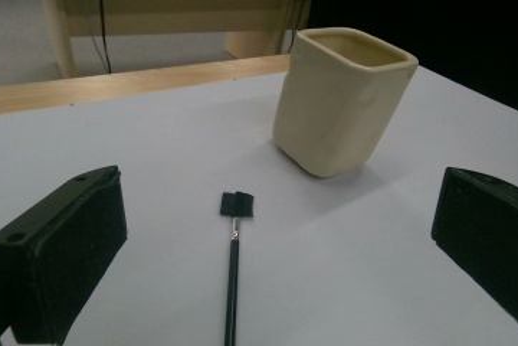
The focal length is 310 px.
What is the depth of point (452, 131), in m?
0.405
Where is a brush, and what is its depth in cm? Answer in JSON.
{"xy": [232, 274], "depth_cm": 19.7}
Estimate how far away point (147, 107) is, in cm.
33.5
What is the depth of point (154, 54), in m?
2.206
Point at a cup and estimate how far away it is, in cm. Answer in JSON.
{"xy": [340, 101], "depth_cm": 23.2}
